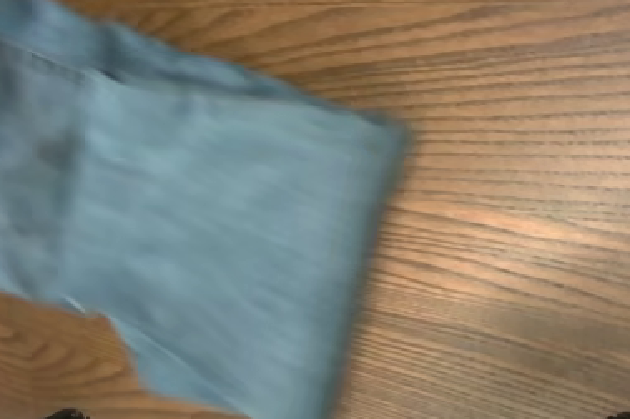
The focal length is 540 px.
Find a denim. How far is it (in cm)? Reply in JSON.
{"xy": [68, 163], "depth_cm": 42.2}
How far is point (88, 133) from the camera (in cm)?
41.3
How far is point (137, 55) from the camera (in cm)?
41.0
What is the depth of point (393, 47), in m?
0.34
